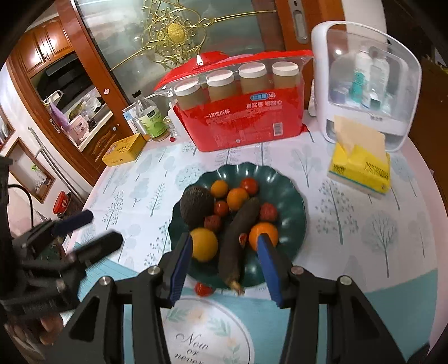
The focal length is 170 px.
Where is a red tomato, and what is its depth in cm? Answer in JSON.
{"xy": [248, 183], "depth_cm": 31.0}
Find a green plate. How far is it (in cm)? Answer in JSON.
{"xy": [277, 190], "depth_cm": 30.1}
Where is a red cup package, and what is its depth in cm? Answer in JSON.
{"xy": [227, 101], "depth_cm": 30.3}
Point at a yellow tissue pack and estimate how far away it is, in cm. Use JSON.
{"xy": [360, 163], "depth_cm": 23.4}
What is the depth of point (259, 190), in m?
0.32
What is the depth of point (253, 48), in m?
0.37
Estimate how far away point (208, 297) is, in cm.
23.9
